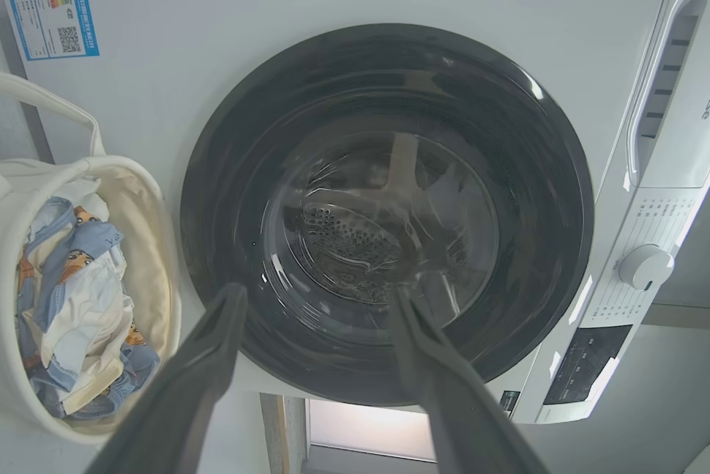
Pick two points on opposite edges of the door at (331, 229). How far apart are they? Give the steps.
True size ≈ 47.5 cm
Opposite edges: (189, 272), (583, 153)
Apparent size = √((583 − 189)² + (272 − 153)²) = 412 px
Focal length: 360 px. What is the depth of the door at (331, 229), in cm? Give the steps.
Depth = focal length × true size / apparent size = 360 × 47.5 / 412 = 41.5 cm
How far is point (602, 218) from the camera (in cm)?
40.5
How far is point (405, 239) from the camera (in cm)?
49.3
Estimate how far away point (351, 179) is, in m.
0.463
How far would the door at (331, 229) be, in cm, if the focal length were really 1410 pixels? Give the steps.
Depth = focal length × true size / apparent size = 1410 × 47.5 / 412 = 162.6 cm
